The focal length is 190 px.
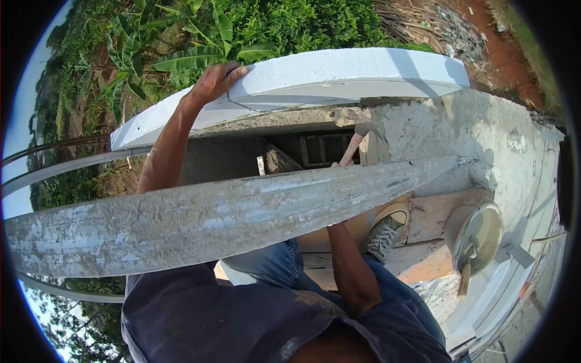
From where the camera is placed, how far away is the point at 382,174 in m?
0.136

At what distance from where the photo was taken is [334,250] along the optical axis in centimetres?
39.8

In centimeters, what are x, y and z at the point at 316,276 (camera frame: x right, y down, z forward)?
(10.6, 35.5, 64.1)

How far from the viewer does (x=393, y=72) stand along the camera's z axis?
29.1 centimetres

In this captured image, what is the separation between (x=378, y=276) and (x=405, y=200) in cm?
25.2

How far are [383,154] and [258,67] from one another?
1.609 ft

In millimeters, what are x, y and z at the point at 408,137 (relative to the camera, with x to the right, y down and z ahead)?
(394, -153, 508)

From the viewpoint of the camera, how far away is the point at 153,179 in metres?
0.245

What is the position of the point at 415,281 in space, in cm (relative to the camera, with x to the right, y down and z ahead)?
(51.2, 39.2, 54.2)

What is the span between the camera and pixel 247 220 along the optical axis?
76 millimetres

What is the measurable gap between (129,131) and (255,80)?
0.491m

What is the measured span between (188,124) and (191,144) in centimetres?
87.8

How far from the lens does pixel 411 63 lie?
274 mm

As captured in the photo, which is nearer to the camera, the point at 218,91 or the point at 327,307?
the point at 327,307

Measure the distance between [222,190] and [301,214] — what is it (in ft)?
0.127

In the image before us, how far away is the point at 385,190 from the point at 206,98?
13.67 inches

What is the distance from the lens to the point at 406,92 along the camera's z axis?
465mm

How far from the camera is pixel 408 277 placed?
0.546 meters

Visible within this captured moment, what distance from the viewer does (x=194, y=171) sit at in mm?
1170
